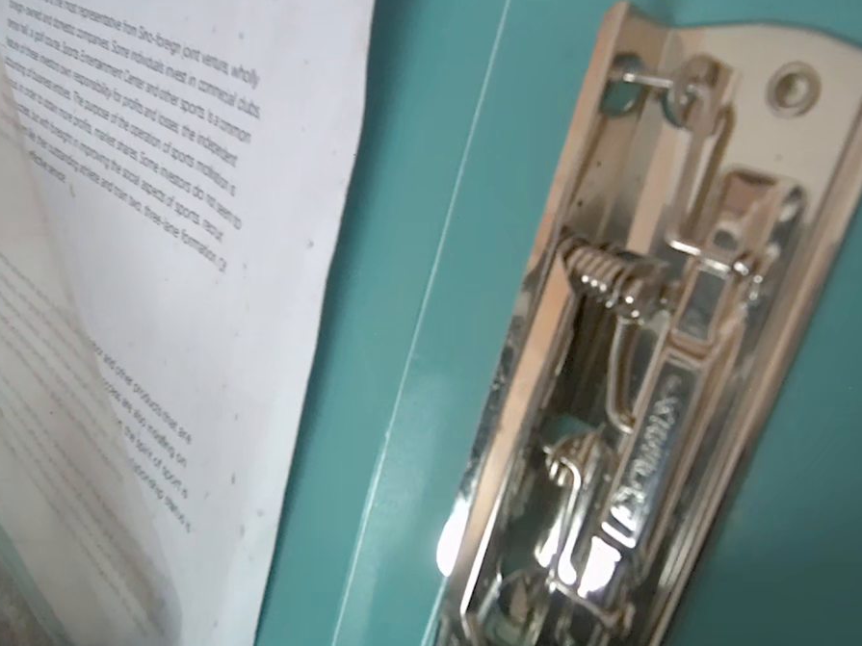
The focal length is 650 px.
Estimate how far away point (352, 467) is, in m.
0.123
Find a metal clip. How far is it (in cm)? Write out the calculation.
Location: (710, 183)
Endpoints: (516, 311), (765, 416)
Apparent size = √((765 − 516)² + (416 − 311)²) = 270 px
Actual size ≈ 3.5 cm
Distance = focal length × actual size / apparent size = 650 × 3.5 / 270 = 8.4 cm
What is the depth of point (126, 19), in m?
0.167
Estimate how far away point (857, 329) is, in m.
0.074
